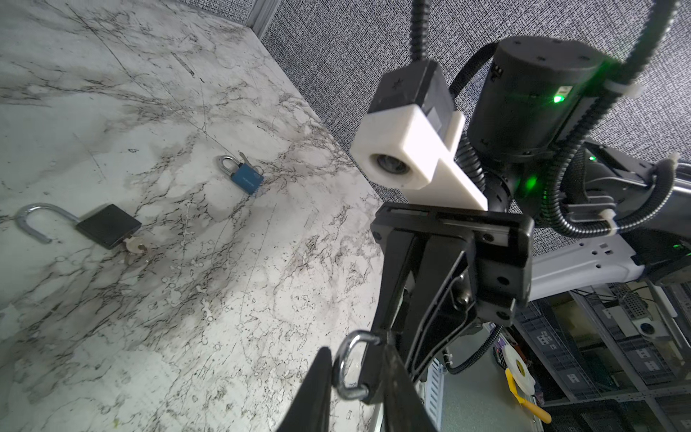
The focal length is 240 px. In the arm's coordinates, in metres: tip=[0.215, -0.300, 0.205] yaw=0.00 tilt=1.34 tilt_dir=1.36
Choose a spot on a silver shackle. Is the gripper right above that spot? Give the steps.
Silver shackle: pixel (340, 368)
Spot straight below the gripper: (188, 428)
Error right in the picture ~ -0.009 m, ignoring height (the point only appears right of the landing spot because of the viewpoint)
Error up in the picture ~ -0.005 m, ignoring height (the point only appears above the landing spot because of the viewpoint)
Picture right, in the arm's axes = (cos(yaw), sin(yaw)) = (cos(0.00), sin(0.00)) = (1.000, 0.000)
Picture up, in the arm's axes = (-sin(yaw), cos(yaw)) = (0.000, 1.000)
Move = error right * picture right + error up * picture up = -0.009 * (1.000, 0.000) + (-0.005) * (0.000, 1.000) = (-0.009, -0.005) m
New position = tip + move = (0.215, -0.300) + (-0.009, -0.005) = (0.206, -0.305) m
Distance to move = sqrt((-0.009)**2 + (-0.005)**2) = 0.010 m
Lined up (within 0.02 m)? 0.010 < 0.02, so yes
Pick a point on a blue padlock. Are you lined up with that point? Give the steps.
Blue padlock: pixel (245, 179)
Spot straight below the gripper: (188, 428)
Error right in the picture ~ -0.046 m, ignoring height (the point only appears right of the landing spot because of the viewpoint)
Error up in the picture ~ 0.259 m
Picture right, in the arm's axes = (cos(yaw), sin(yaw)) = (cos(0.00), sin(0.00)) = (1.000, 0.000)
Picture up, in the arm's axes = (-sin(yaw), cos(yaw)) = (0.000, 1.000)
Move = error right * picture right + error up * picture up = -0.046 * (1.000, 0.000) + 0.259 * (0.000, 1.000) = (-0.046, 0.259) m
New position = tip + move = (0.215, -0.300) + (-0.046, 0.259) = (0.169, -0.041) m
Distance to move = sqrt((-0.046)**2 + 0.259**2) = 0.263 m
Lined up (within 0.02 m)? 0.263 >= 0.02, so no
